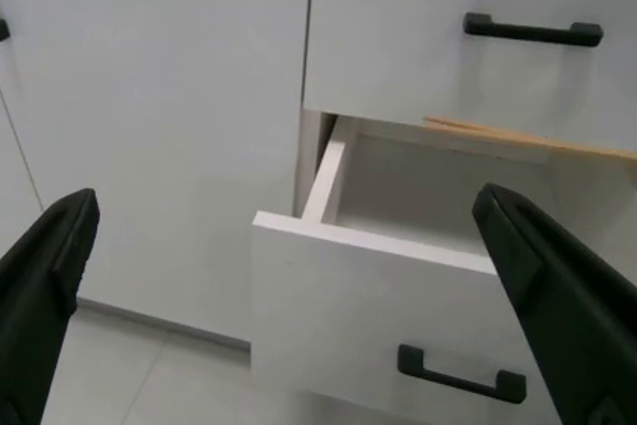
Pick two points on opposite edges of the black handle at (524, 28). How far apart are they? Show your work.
Actual size ~ 10.5 cm
Opposite edges: (464, 23), (601, 36)
Apparent size = sqrt((601 - 464)**2 + (36 - 23)**2) = 138 px
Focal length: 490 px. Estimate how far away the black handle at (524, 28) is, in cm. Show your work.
Distance from the camera = focal length * actual size / apparent size = 490 * 10.5 / 138 = 37.3 cm
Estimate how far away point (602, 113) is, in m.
0.440
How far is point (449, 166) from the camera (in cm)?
72.4
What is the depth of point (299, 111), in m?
0.520
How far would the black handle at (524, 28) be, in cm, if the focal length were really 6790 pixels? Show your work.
Distance from the camera = focal length * actual size / apparent size = 6790 * 10.5 / 138 = 516.6 cm
